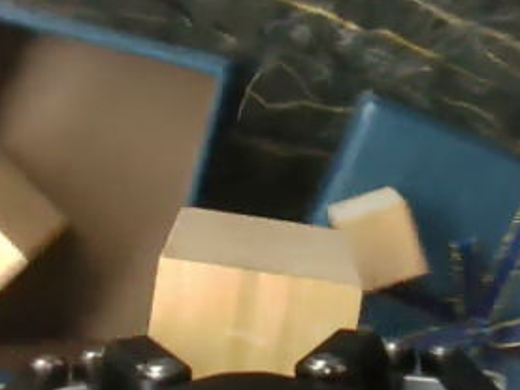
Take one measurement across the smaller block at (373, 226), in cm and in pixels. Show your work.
Real size ≈ 3.4 cm
Edges: (363, 195), (392, 282)
Size in pixels = √((392 - 363)² + (282 - 195)²) = 92 px
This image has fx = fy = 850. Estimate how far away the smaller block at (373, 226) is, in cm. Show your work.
Distance from the camera = focal length × real size / size in pixels = 850 × 3.4 / 92 = 31.4 cm
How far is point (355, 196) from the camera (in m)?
0.338
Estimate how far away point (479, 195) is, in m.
0.336
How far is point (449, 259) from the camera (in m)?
0.338
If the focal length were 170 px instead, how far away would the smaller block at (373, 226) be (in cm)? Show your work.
Distance from the camera = focal length × real size / size in pixels = 170 × 3.4 / 92 = 6.3 cm
